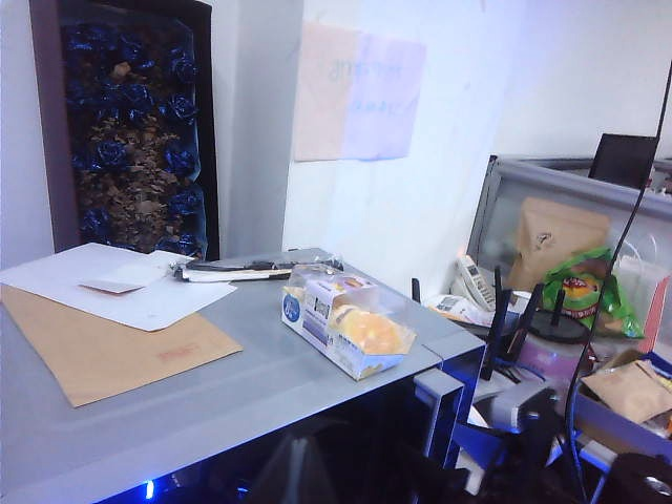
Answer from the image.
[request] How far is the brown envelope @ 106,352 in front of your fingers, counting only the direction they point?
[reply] 24.8 centimetres
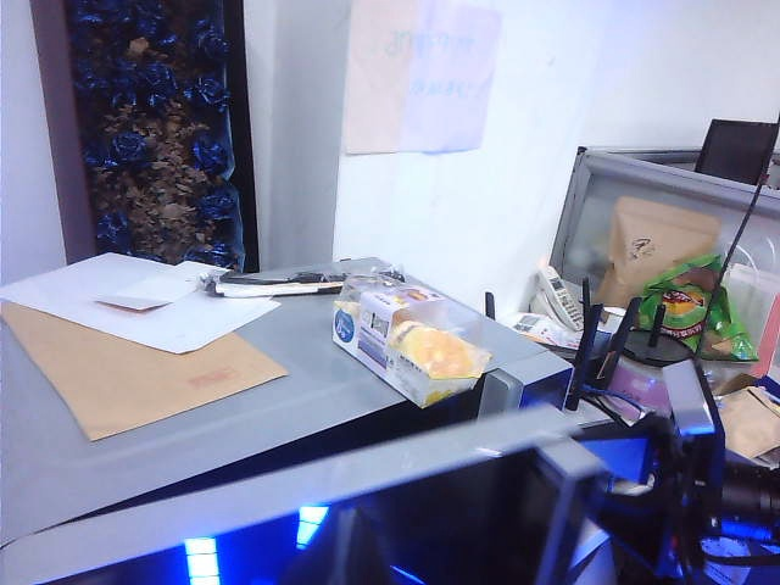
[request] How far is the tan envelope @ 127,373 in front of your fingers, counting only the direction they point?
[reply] 26.2 centimetres
